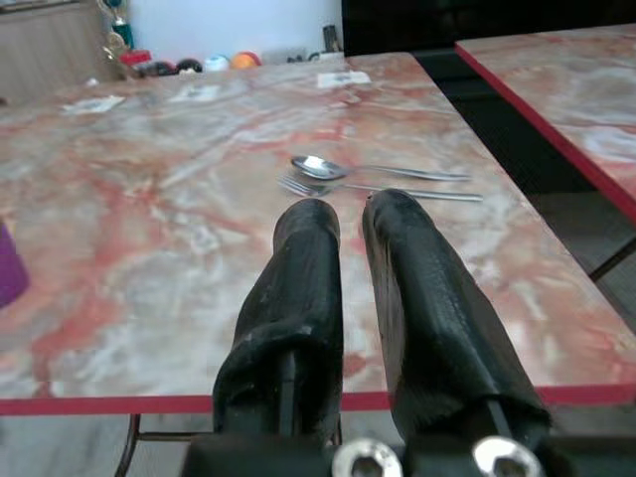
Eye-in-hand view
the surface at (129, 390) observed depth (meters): 0.23
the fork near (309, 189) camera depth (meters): 0.40
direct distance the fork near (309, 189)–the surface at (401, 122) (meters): 0.21
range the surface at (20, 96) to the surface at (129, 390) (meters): 1.08
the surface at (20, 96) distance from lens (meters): 0.99
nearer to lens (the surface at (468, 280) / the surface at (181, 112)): surface at (468, 280)
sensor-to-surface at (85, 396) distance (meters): 0.23
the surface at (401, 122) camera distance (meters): 0.53
